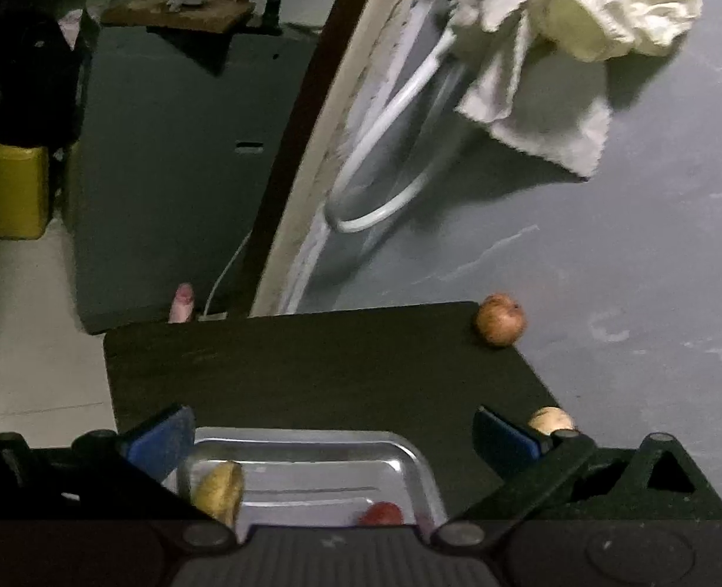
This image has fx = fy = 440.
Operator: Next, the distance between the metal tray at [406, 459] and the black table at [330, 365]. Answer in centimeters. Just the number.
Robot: 11.2
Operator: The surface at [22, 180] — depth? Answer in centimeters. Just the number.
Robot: 104.2
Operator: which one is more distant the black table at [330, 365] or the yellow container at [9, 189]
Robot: yellow container
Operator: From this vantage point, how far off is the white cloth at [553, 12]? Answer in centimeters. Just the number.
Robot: 32.1
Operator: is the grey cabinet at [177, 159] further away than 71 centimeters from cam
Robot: Yep.
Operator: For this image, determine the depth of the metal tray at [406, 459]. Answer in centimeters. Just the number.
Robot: 33.3
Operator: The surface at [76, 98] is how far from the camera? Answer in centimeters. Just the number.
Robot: 76.4
